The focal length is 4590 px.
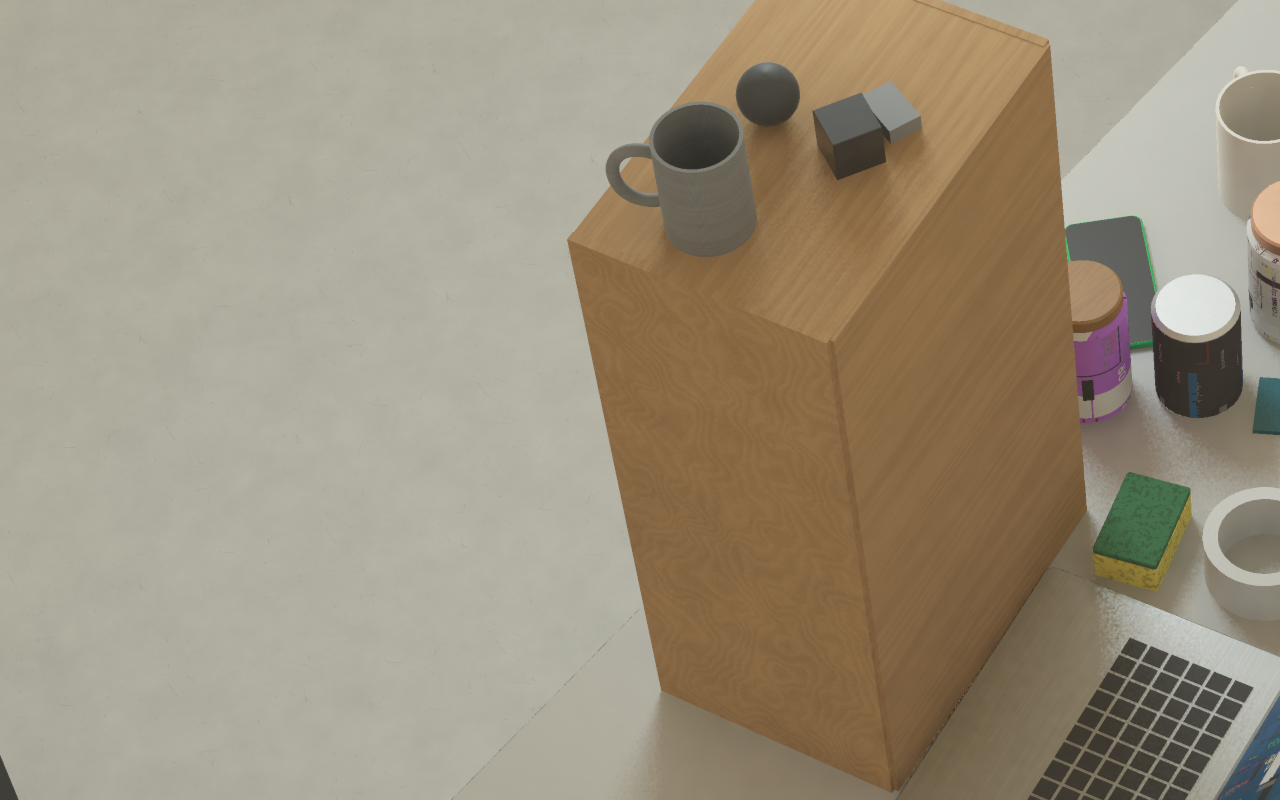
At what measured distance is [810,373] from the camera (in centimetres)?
327.4

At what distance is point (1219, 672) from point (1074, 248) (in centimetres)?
47.1

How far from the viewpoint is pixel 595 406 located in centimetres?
510.1

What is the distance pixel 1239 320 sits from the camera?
3.806m

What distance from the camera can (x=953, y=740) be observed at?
3.684 meters

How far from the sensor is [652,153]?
10.636 ft

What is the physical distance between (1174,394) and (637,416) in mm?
601

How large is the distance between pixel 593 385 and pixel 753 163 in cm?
178.4

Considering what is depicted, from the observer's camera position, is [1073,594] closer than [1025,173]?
No

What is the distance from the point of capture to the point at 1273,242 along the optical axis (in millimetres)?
3812

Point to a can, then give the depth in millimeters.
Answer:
(1197, 346), 3792 millimeters

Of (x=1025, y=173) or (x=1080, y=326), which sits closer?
(x=1025, y=173)

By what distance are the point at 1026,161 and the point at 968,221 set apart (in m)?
0.088

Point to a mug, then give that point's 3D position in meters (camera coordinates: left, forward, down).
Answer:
[695, 178], at (-0.039, 3.230, -0.156)

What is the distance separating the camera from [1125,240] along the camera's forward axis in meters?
3.993

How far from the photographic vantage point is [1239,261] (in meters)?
3.973

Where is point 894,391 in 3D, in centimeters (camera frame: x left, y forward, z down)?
(-18.7, 336.4, -0.6)

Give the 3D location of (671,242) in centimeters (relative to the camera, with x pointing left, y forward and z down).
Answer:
(-2.3, 330.8, -11.4)

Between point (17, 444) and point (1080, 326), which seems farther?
point (17, 444)
